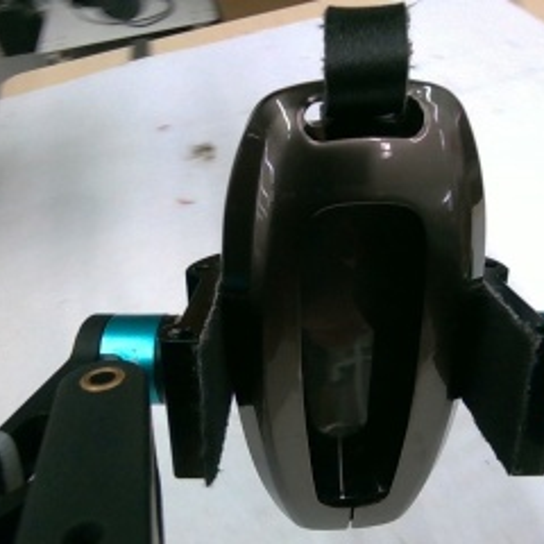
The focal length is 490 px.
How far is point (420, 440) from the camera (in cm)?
9.3
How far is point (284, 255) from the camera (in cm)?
7.9
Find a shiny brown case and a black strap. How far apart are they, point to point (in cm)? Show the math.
Shiny brown case: pixel (352, 316), depth ≈ 8.5 cm
Black strap: pixel (363, 62), depth ≈ 7.1 cm
Gap in the image plane ≈ 3.8 cm
Depth gap = 8.5 − 7.1 = 1.4 cm
Straight-line distance = √(gap in the image plane² + depth gap²) = √(3.8² + 1.4²) = 4.0 cm
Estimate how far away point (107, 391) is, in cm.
6.4
